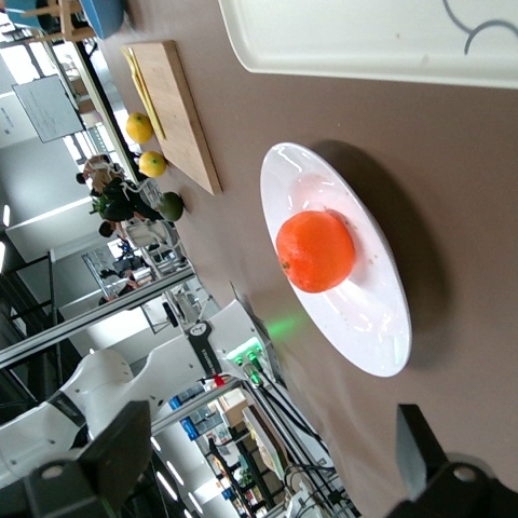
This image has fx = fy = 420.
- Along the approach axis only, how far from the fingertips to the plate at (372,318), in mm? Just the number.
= 214
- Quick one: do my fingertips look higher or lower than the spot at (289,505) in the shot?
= Higher
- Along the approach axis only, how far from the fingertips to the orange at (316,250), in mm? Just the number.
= 186
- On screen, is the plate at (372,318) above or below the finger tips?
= Above
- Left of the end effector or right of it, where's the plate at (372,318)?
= right
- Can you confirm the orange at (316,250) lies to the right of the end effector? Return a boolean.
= True
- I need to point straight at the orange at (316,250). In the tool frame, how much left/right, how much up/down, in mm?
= right: 22, up: 46
